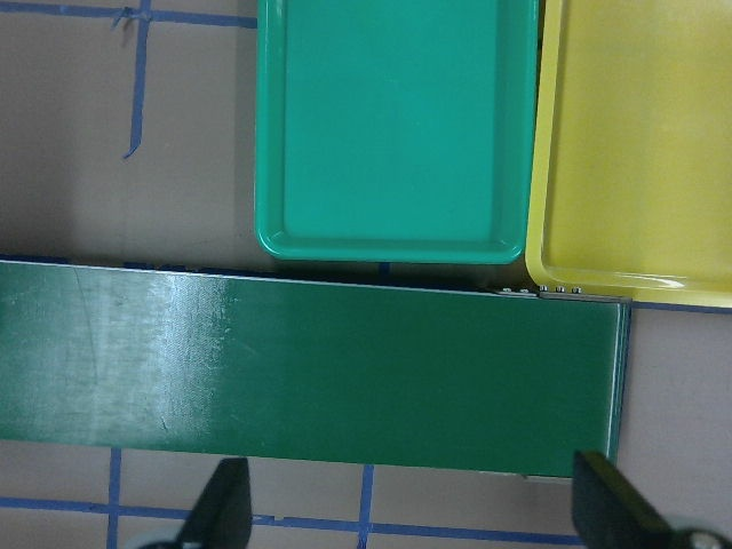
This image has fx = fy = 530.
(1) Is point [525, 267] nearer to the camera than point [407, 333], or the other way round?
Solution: point [407, 333]
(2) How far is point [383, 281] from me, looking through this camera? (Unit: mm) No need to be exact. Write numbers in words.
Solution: five hundred twelve millimetres
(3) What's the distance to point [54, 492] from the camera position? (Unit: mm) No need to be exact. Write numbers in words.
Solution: five hundred twenty millimetres
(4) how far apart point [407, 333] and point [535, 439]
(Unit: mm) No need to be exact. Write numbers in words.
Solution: one hundred forty-two millimetres
